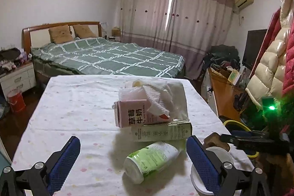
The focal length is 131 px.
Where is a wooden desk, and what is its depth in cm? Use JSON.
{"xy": [224, 92], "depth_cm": 114.1}
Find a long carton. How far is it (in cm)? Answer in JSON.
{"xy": [161, 132], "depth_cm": 23.5}
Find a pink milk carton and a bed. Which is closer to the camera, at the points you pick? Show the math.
Pink milk carton: pixel (133, 115), depth ≈ 23.4 cm
Bed: pixel (107, 57), depth ≈ 151.6 cm
Depths: 23.4 < 151.6
Answer: pink milk carton
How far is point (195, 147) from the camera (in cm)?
9.1
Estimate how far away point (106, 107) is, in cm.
39.3
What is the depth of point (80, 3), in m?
2.063
